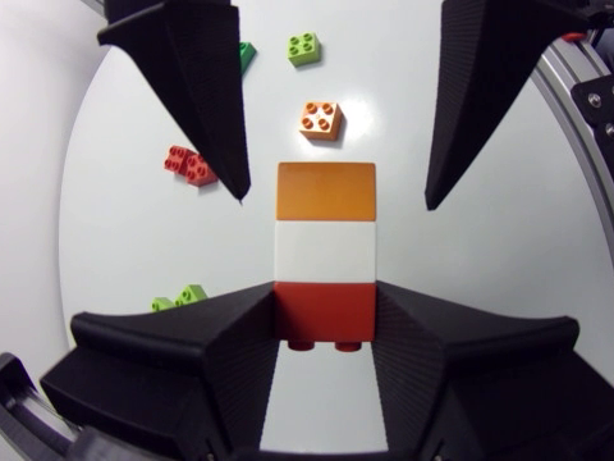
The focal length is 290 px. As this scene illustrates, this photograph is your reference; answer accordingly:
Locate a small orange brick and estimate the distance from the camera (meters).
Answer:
(320, 121), 0.244 meters

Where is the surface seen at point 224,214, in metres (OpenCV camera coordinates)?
(-0.086, -0.016, 0.296)

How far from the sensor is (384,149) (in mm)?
240

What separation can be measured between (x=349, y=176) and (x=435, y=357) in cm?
6.2

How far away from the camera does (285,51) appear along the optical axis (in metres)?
0.299

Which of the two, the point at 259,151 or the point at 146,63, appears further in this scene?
the point at 259,151

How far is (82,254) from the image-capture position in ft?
1.396

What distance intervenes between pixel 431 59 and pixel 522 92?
0.318 feet

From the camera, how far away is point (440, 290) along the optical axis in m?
0.208

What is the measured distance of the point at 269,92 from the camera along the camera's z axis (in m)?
0.297

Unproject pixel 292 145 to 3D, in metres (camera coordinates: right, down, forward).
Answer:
(-0.015, -0.083, 0.276)

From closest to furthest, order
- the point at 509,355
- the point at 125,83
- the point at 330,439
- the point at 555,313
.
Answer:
the point at 509,355
the point at 555,313
the point at 330,439
the point at 125,83

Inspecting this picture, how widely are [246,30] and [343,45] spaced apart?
16.4cm

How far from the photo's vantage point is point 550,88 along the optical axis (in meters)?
0.167

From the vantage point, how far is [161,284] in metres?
0.322

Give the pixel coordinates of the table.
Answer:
[504, 295]

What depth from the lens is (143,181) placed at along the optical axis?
36.4 cm

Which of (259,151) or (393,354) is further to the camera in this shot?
(259,151)

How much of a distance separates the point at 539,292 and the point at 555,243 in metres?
0.042
